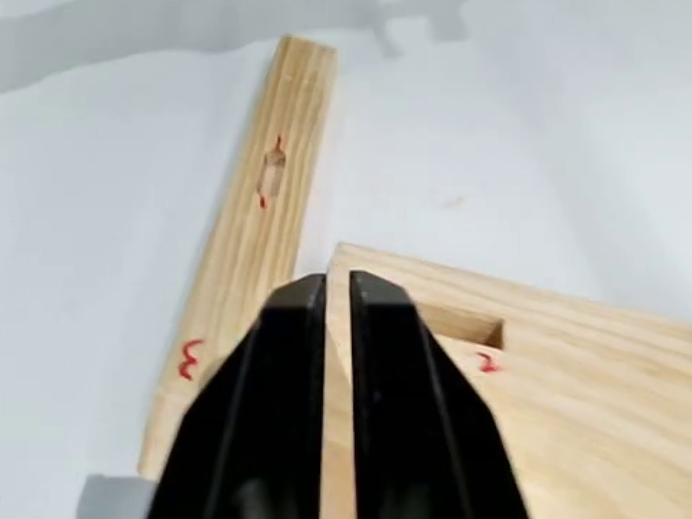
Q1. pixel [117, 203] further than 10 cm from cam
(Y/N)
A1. Y

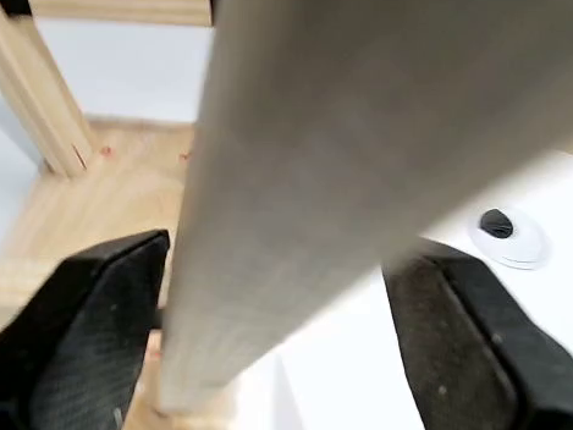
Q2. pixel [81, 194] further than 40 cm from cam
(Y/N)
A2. N

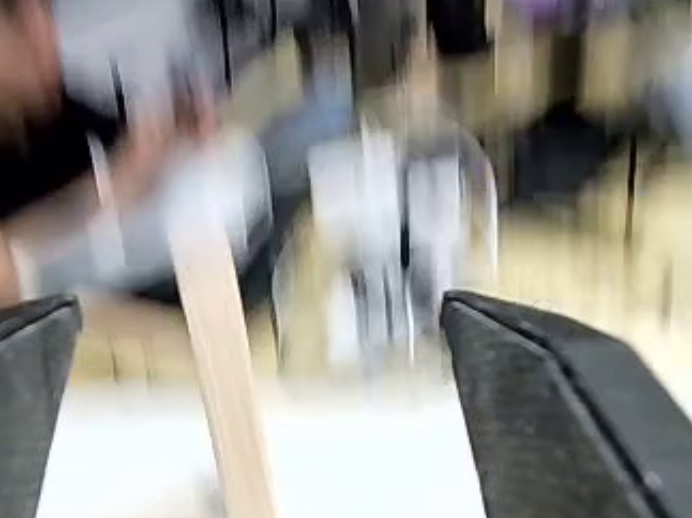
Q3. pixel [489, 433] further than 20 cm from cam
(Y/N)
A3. N

